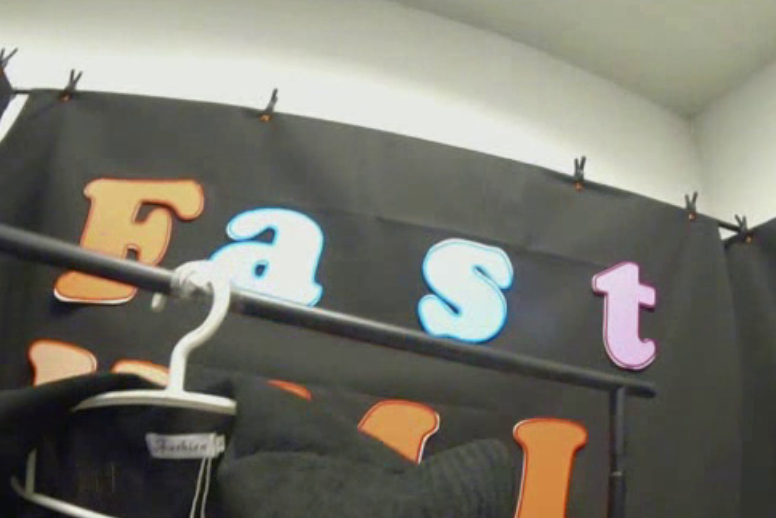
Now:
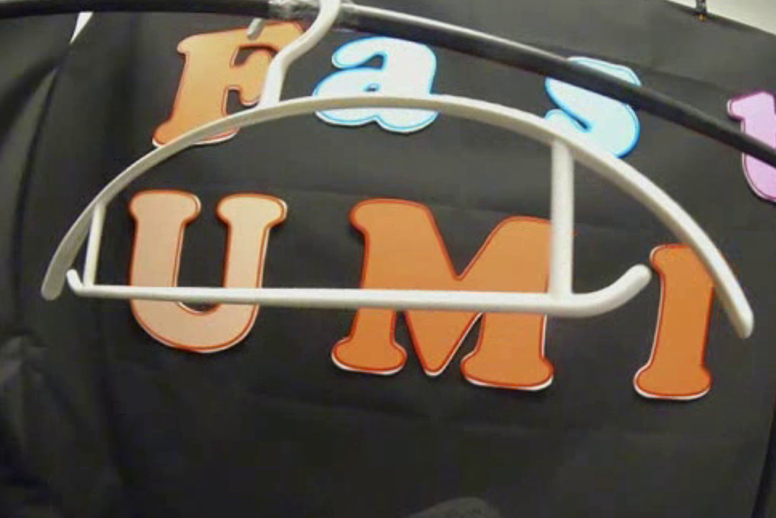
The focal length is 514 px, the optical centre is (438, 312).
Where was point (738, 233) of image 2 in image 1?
[596, 401]
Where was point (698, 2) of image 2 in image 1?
[576, 168]
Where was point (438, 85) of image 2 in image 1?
[322, 268]
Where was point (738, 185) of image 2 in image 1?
[599, 357]
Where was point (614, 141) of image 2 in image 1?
[482, 326]
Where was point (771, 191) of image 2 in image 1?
[630, 360]
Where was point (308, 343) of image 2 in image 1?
hidden
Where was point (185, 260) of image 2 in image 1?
hidden
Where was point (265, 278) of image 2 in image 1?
hidden
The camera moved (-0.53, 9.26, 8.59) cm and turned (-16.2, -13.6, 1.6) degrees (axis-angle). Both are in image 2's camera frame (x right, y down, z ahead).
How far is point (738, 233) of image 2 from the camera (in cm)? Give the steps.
In image 1: (596, 401)
Lens distortion: too large to triangulate
Depth by eye: about 88.9 cm
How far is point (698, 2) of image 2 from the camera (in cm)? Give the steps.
In image 1: (576, 168)
Lens distortion: too large to triangulate
Depth by eye: about 93.0 cm
